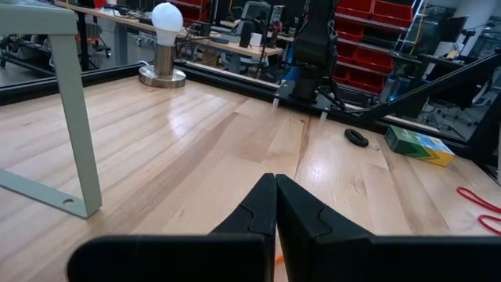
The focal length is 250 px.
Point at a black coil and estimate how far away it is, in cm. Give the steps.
Position in the image: (354, 136)
Edges: (344, 132), (368, 144)
Size in pixels = sqrt((368 - 344)^2 + (144 - 132)^2) = 27 px
Actual size ≈ 4.8 cm
Depth = focal length * actual size / size in pixels = 250 * 4.8 / 27 = 44.4 cm
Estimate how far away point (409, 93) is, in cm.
49.6
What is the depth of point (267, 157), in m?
0.350
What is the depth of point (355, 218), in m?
0.269
